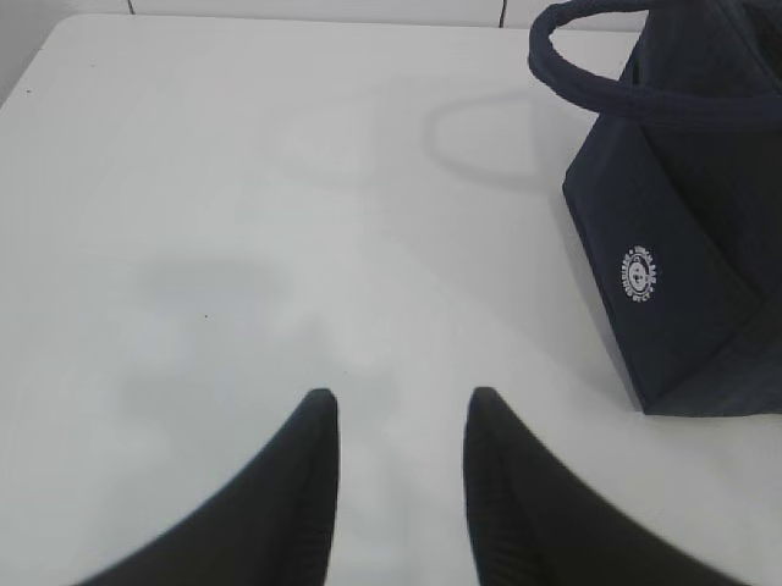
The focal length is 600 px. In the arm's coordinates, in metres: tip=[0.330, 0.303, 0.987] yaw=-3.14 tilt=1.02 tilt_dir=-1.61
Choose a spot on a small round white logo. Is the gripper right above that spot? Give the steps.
Small round white logo: pixel (642, 275)
Spot straight below the gripper: (370, 583)
Gap right in the image ~ 0.119 m
Gap up in the image ~ 0.120 m
Image right, in the arm's axes = (cos(yaw), sin(yaw)) = (cos(-3.14), sin(-3.14)) = (-1.000, -0.002)
Image up, in the arm's axes = (-sin(yaw), cos(yaw)) = (0.002, -1.000)
Move = gap right * image right + gap up * image up = 0.119 * (-1.000, -0.002) + 0.120 * (0.002, -1.000) = (-0.119, -0.120) m
Target = tip + move = (0.330, 0.303) + (-0.119, -0.120) = (0.211, 0.183) m
Distance to move = sqrt((-0.119)**2 + (-0.120)**2) = 0.169 m
Lined up (within 0.02 m)? 0.169 >= 0.02, so no
